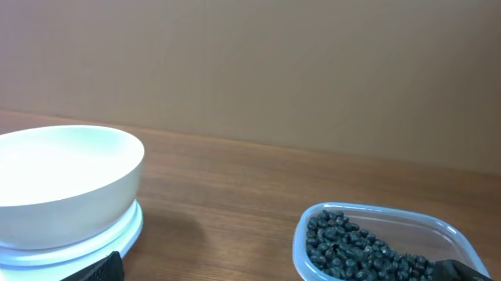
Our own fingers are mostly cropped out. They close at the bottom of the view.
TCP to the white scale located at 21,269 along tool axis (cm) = 14.1
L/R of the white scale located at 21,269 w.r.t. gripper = left
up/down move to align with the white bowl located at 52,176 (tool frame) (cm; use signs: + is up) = -10.3
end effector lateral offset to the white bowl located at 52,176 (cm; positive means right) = -26.4
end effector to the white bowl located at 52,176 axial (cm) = 25.0
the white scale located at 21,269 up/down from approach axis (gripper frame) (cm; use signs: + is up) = -13.7
